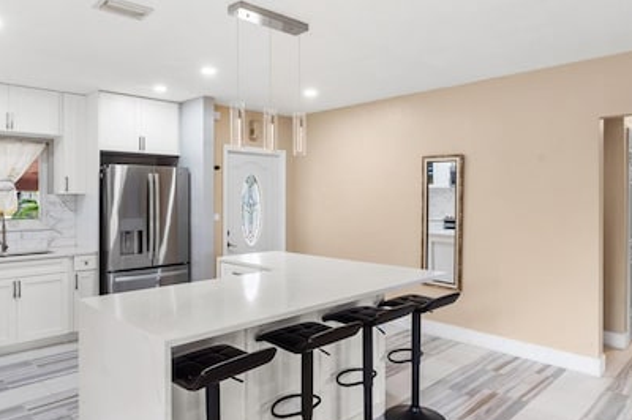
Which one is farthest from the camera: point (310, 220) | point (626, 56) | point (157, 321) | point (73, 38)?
point (310, 220)

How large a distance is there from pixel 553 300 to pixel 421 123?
79.9 inches

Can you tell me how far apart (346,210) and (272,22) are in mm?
3197

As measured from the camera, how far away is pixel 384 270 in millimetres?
3394

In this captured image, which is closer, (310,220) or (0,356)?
(0,356)

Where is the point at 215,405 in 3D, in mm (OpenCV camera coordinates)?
(-417, 797, 1940)

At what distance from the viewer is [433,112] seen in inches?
191

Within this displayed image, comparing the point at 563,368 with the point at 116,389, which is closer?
the point at 116,389

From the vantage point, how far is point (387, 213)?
5.28 metres

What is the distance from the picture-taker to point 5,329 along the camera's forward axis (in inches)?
157

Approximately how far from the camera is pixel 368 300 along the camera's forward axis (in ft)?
10.7

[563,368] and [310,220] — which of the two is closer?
[563,368]

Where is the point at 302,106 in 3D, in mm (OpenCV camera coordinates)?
(-172, -1207, 5492)

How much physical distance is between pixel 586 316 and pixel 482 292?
832mm

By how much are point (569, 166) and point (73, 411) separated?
13.5 ft

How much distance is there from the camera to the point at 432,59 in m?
3.76

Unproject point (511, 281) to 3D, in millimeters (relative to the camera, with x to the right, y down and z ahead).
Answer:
(1694, 626, 4366)

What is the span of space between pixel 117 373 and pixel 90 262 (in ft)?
9.28

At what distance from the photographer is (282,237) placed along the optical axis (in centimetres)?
616

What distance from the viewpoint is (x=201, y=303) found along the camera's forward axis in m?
2.31

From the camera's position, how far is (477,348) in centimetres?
453

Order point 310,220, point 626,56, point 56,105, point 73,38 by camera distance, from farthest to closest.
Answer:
1. point 310,220
2. point 56,105
3. point 626,56
4. point 73,38

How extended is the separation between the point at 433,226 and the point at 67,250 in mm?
3692
